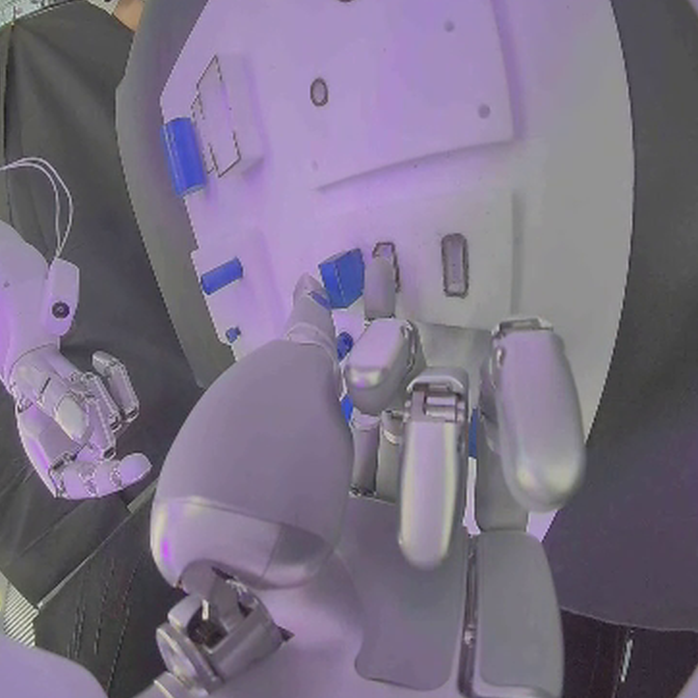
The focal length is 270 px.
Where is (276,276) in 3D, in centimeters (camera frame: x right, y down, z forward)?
(-5.9, -4.8, 20.7)

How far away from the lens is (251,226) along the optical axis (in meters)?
0.199

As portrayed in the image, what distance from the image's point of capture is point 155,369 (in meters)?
0.922

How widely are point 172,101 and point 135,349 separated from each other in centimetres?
95.0

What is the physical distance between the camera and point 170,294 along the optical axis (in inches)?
19.07

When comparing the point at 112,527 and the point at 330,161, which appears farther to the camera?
the point at 112,527

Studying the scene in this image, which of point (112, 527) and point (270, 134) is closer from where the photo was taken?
point (270, 134)

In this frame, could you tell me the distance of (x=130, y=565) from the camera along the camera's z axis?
0.624 m

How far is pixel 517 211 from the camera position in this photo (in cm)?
9.1

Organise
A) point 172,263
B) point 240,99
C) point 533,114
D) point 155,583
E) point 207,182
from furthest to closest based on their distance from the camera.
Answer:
point 155,583, point 172,263, point 207,182, point 240,99, point 533,114

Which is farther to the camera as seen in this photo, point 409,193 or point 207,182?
point 207,182

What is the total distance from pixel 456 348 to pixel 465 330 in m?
0.011

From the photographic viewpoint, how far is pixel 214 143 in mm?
162

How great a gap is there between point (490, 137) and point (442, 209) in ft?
0.106

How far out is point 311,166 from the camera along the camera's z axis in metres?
0.135

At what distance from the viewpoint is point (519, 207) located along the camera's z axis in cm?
9.0

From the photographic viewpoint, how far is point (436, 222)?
0.357 ft

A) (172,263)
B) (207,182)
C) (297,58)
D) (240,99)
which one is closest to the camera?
(297,58)

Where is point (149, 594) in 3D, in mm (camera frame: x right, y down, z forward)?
(-644, 661, 554)

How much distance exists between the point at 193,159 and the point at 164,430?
1.191m

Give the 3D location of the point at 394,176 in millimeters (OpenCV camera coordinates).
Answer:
(23, -67, 116)

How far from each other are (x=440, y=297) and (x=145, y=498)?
1.349 meters

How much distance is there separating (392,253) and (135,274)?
43.73 inches
